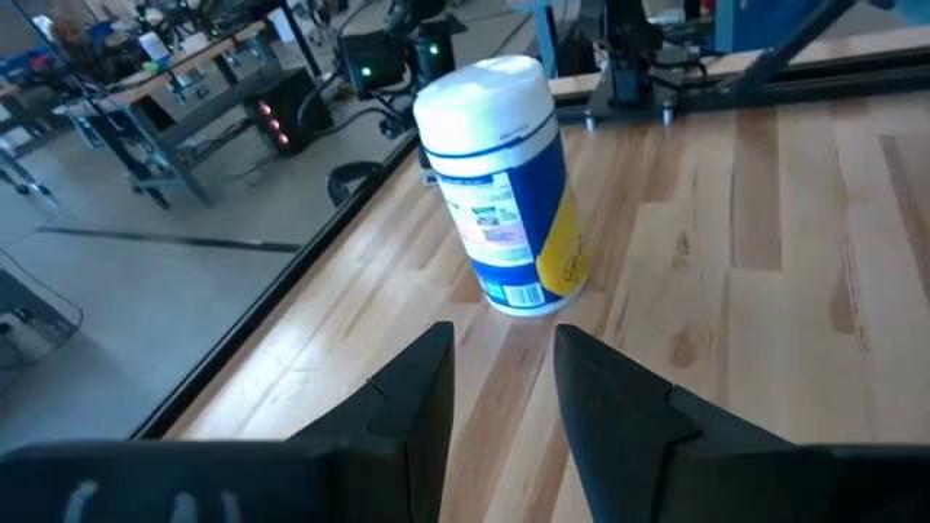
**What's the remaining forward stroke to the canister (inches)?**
Approximately 10.2 inches.

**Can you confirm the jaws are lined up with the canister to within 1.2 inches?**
yes

